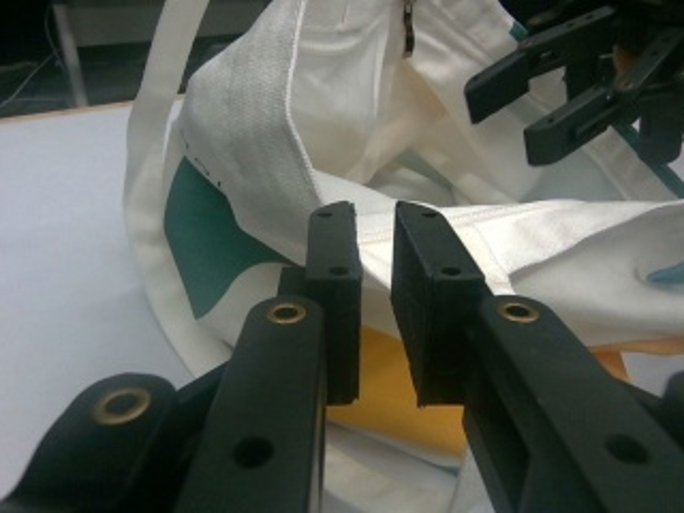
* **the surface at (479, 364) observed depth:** 78 mm.
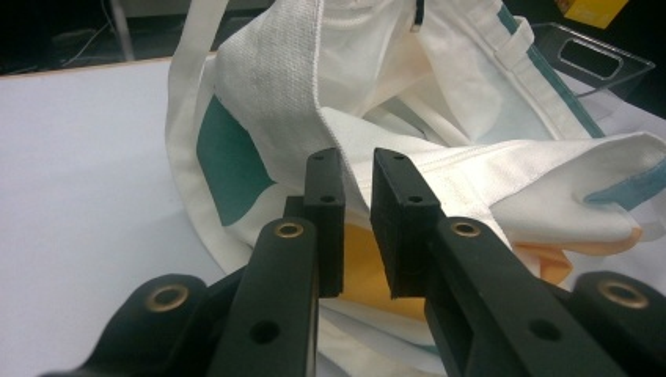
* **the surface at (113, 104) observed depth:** 330 mm.
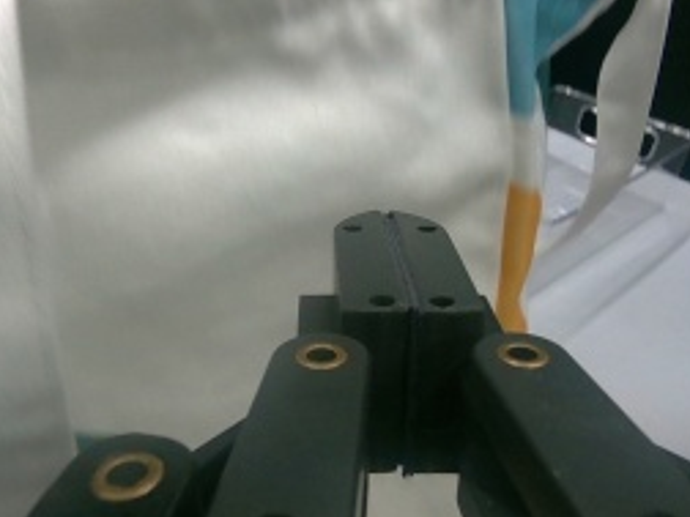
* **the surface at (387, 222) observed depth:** 126 mm.
